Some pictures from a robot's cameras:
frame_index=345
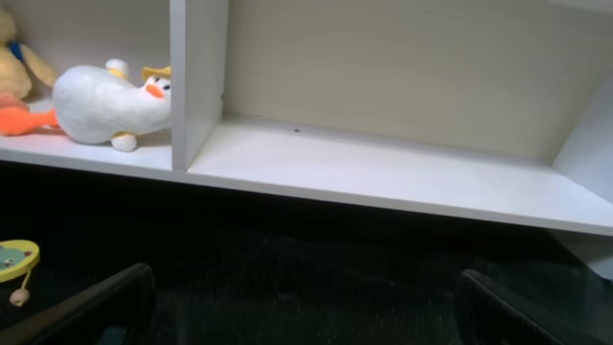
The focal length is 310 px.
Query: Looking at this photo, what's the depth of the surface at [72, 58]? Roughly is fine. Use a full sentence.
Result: The distance between the lens and the surface at [72, 58] is 405 millimetres.
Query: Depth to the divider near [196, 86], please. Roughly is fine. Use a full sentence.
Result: The z-distance from the camera to the divider near [196, 86] is 297 millimetres.
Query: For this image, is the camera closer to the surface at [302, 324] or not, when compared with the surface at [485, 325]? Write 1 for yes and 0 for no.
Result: 0
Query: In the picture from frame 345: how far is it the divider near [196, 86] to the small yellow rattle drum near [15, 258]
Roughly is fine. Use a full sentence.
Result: The straight-line distance between the divider near [196, 86] and the small yellow rattle drum near [15, 258] is 215 millimetres.
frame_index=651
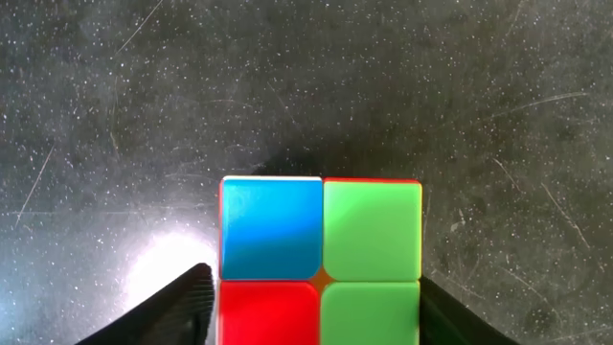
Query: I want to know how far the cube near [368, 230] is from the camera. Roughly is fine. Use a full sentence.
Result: Looking through the camera, the cube near [368, 230] is about 80 millimetres away.
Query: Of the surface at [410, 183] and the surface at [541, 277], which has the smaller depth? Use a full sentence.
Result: In this photo, of the surface at [410, 183] and the surface at [541, 277], the one closer to the camera is the surface at [410, 183].
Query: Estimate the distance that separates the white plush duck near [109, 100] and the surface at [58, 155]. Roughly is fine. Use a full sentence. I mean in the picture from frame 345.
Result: The segment joining the white plush duck near [109, 100] and the surface at [58, 155] has a length of 67 millimetres.
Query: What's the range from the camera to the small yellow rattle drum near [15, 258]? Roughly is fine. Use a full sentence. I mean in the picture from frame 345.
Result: The small yellow rattle drum near [15, 258] lies at roughly 266 millimetres from the camera.
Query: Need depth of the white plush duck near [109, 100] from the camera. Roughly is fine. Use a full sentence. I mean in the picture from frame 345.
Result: The camera's distance to the white plush duck near [109, 100] comes out to 290 millimetres.
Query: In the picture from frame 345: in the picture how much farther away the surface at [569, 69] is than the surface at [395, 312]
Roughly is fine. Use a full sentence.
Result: The range offset of the surface at [569, 69] beyond the surface at [395, 312] is 151 millimetres.
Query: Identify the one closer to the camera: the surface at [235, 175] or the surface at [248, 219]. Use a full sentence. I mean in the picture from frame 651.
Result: Of the surface at [235, 175] and the surface at [248, 219], the one in front from the camera's view is the surface at [248, 219].
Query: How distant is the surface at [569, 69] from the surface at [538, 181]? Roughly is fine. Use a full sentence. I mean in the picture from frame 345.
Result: In the real scene, the surface at [538, 181] and the surface at [569, 69] are separated by 177 millimetres, point to point.
